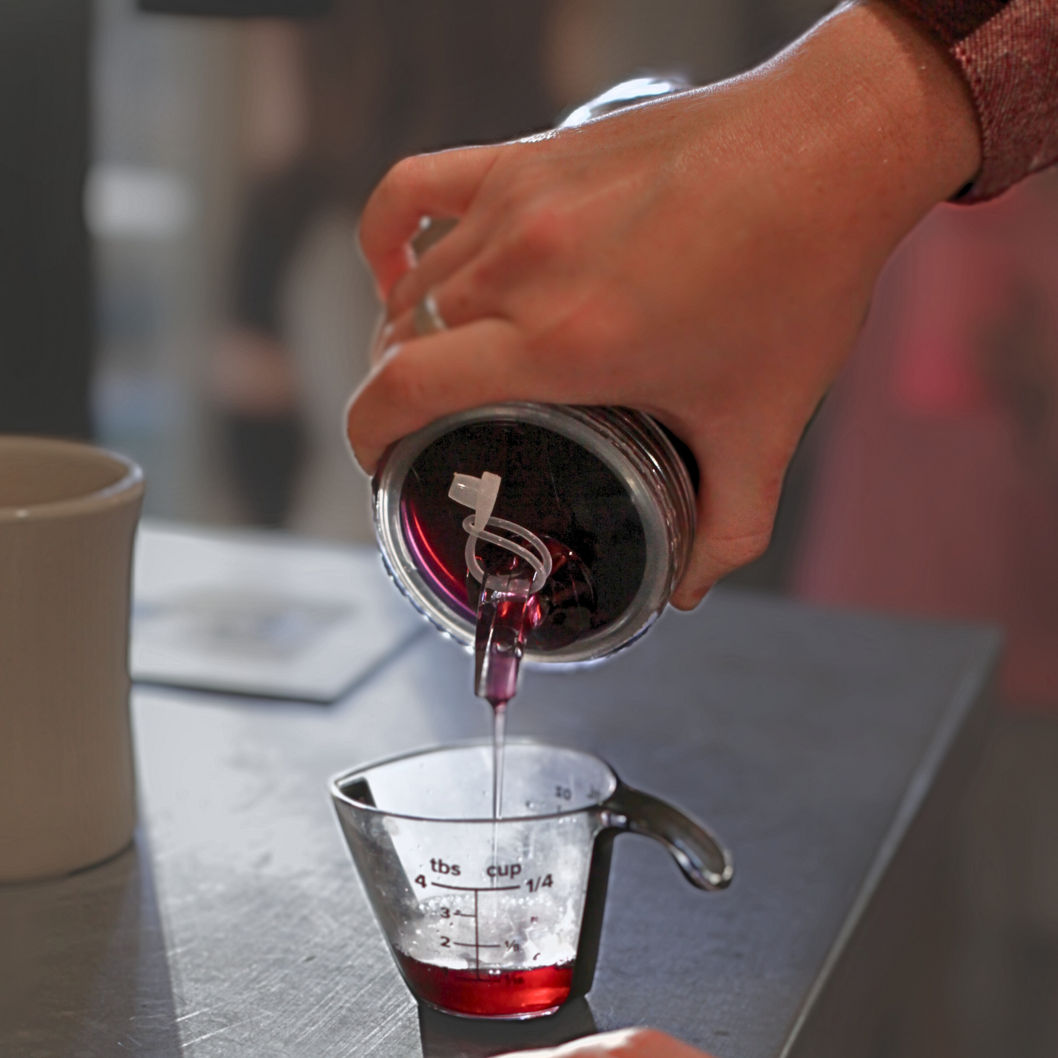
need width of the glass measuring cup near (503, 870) About 2.4 inches
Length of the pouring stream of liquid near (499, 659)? About 2.1 inches
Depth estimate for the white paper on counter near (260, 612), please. About 31.6 inches
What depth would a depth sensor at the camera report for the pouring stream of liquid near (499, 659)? About 20.6 inches
